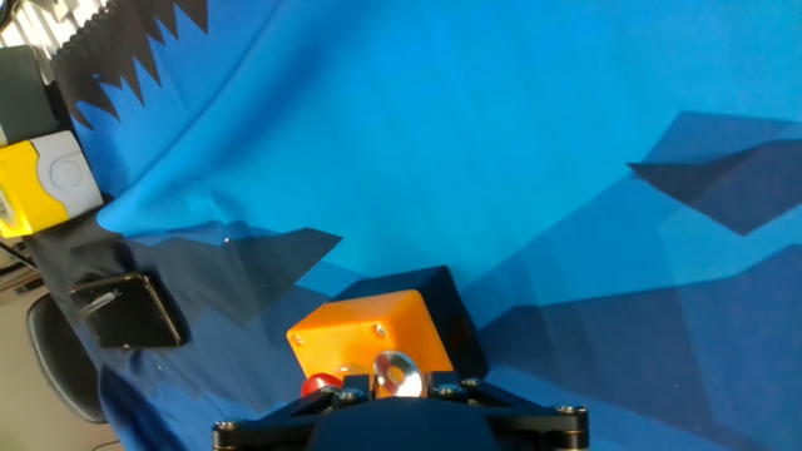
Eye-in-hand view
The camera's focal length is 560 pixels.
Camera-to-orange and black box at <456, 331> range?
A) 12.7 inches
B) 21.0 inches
A)
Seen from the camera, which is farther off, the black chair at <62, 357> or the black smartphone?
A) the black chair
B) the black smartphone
A)
